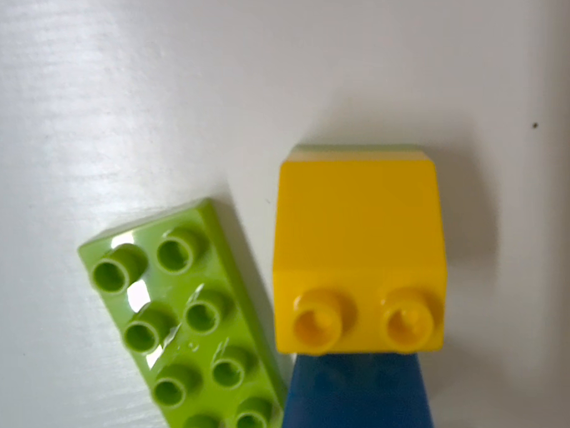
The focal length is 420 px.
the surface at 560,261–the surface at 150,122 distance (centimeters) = 11.3
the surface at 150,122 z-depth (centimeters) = 10.7
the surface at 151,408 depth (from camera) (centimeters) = 13.0
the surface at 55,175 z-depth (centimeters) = 11.2
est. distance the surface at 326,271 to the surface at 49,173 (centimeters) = 7.4
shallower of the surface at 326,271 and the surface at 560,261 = surface at 326,271
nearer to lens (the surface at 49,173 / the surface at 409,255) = surface at 409,255
